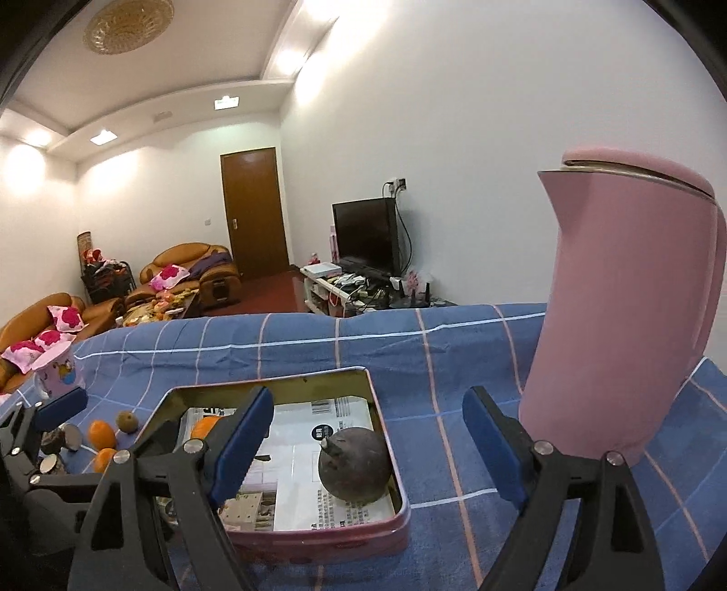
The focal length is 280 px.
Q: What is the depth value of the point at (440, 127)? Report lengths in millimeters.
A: About 1103 mm.
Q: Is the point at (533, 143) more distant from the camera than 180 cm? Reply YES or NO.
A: NO.
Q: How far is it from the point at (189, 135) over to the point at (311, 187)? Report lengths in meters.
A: About 2.445 m.
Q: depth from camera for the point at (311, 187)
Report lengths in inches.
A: About 113.3 in.
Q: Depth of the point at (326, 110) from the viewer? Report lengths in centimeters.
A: About 210.2 cm.
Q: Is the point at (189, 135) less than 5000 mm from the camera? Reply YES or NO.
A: YES.
